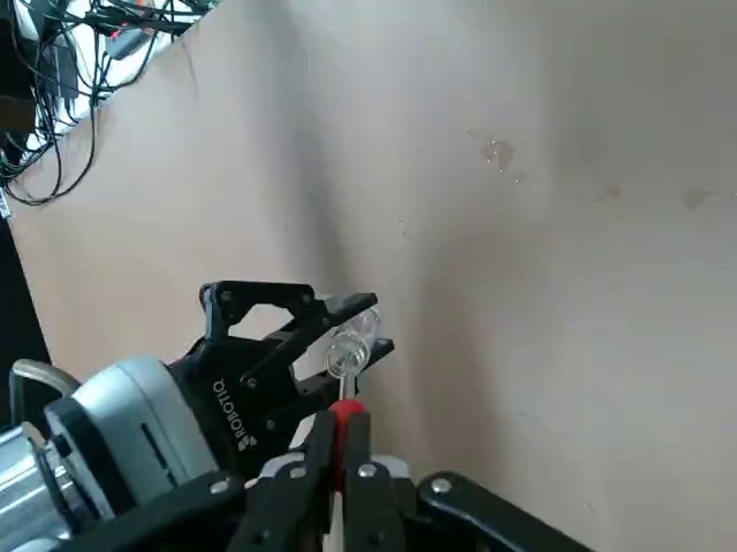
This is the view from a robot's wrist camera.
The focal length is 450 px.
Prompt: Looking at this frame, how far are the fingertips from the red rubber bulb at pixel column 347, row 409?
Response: 1.3 cm.

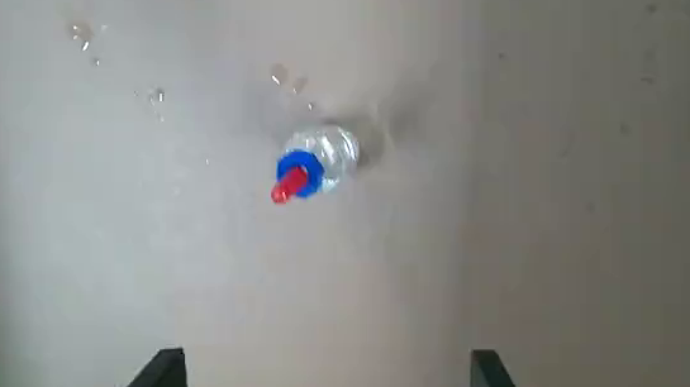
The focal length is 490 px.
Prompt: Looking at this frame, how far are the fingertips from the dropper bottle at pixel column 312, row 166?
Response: 21.8 cm.

